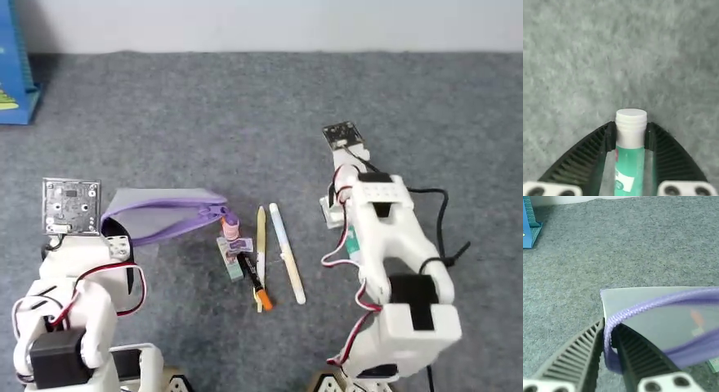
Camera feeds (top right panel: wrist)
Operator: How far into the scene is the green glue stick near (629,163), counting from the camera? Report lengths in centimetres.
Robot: Estimated at 11.8cm.
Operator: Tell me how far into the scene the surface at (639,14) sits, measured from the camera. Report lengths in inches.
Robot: Roughly 4.6in.
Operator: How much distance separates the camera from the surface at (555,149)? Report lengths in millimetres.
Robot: Its depth is about 132mm.
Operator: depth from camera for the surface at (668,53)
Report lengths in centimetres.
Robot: 12.1cm.
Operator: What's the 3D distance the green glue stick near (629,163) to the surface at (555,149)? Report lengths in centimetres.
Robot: Looks like 5.3cm.
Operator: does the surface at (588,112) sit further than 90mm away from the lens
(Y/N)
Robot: Y
